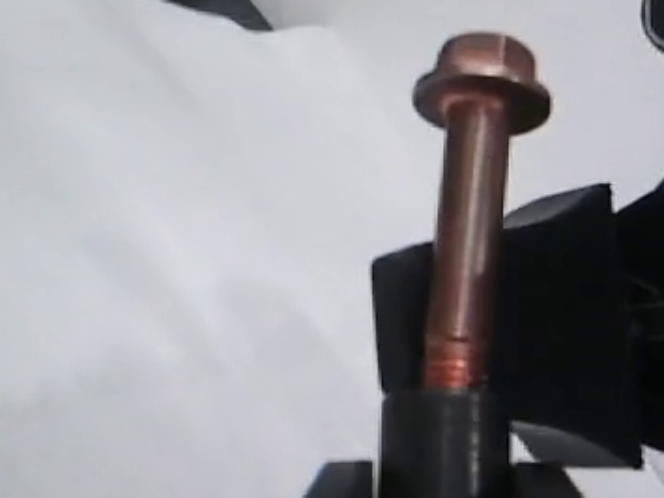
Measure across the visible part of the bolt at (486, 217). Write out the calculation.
True span ≈ 3.6 cm
Edge pixels: (480, 34), (490, 324)
Span in the image = √((490 - 480)² + (324 - 34)²) = 290 px
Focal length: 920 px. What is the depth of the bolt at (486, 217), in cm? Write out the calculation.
Depth = focal length × true span / span in the image = 920 × 3.6 / 290 = 11.4 cm
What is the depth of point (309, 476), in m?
0.385
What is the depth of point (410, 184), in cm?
72.2
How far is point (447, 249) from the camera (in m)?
0.115
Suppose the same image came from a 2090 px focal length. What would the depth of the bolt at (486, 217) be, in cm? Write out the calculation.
Depth = focal length × true span / span in the image = 2090 × 3.6 / 290 = 25.9 cm
